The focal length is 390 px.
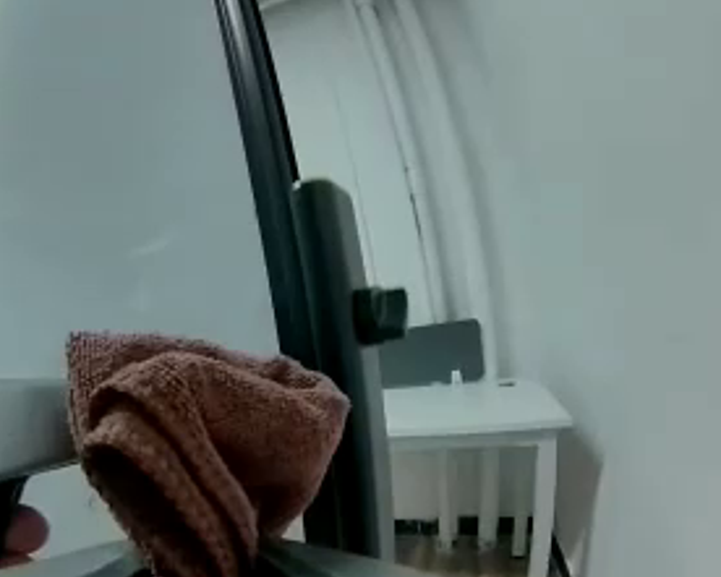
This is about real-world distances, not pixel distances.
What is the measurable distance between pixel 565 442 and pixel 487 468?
0.354 meters

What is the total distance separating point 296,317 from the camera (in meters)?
0.164

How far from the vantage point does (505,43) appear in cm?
160.5

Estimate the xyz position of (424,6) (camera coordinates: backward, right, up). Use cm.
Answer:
(-190.3, 40.0, 139.0)

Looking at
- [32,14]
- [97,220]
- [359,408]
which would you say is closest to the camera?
[359,408]

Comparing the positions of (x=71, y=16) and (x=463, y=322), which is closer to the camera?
(x=71, y=16)

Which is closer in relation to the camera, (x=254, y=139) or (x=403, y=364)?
(x=254, y=139)

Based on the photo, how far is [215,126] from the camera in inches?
7.55

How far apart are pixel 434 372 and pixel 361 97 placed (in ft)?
4.372

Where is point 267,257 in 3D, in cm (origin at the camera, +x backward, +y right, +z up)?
(-17.2, -4.0, 1.4)

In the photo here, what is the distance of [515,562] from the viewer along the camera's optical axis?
1.564 metres

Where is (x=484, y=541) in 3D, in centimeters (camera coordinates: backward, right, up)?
(-167.3, 64.0, -110.9)

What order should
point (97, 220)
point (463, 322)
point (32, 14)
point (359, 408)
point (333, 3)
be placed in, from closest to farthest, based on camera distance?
point (359, 408), point (97, 220), point (32, 14), point (463, 322), point (333, 3)

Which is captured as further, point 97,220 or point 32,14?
point 32,14

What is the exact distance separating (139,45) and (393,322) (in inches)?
9.17

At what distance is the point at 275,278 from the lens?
0.560ft

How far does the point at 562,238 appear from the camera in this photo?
1.529 meters

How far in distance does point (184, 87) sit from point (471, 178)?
1.769 meters

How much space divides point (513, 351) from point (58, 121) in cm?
178.8

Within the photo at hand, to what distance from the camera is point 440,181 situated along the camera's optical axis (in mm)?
1873

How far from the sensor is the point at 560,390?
1.583 meters

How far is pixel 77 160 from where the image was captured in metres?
0.236

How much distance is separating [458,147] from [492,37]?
499 millimetres
